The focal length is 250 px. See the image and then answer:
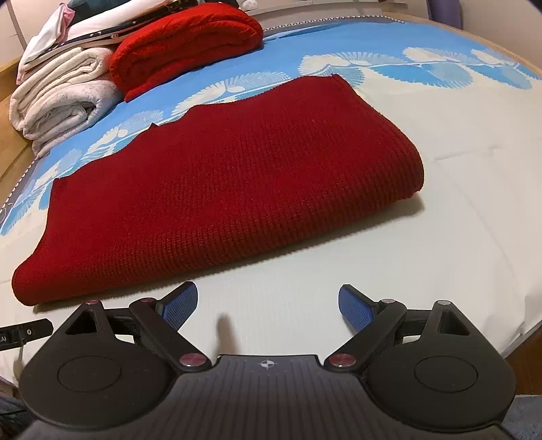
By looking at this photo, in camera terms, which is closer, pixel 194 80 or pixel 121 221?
pixel 121 221

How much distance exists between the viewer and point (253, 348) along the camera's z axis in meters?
0.16

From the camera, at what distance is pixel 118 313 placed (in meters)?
0.08

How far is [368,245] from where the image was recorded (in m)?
0.19

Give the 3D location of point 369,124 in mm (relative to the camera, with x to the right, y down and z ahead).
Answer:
(93, -98, 211)

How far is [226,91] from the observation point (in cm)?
50.9

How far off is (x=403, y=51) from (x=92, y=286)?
822mm

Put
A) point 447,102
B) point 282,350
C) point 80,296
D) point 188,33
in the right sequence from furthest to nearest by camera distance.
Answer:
point 188,33, point 447,102, point 80,296, point 282,350

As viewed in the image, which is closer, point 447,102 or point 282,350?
point 282,350

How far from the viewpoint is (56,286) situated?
0.679 feet

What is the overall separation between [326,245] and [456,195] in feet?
0.46

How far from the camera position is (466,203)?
184 millimetres

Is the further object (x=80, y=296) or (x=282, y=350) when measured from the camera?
(x=80, y=296)

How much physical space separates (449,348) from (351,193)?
146 mm

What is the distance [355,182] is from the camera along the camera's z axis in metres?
0.18

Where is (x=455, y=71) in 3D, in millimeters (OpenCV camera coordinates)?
(423, -359, 377)

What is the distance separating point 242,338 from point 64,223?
0.29m

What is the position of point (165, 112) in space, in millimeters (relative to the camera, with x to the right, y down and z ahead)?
(-250, -279, 527)

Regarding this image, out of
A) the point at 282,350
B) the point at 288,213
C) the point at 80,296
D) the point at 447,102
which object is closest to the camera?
the point at 282,350

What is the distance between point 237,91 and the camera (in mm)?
488

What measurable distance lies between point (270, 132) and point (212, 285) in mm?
165

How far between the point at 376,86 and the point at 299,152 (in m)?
0.28

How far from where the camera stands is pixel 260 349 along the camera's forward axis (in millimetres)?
160
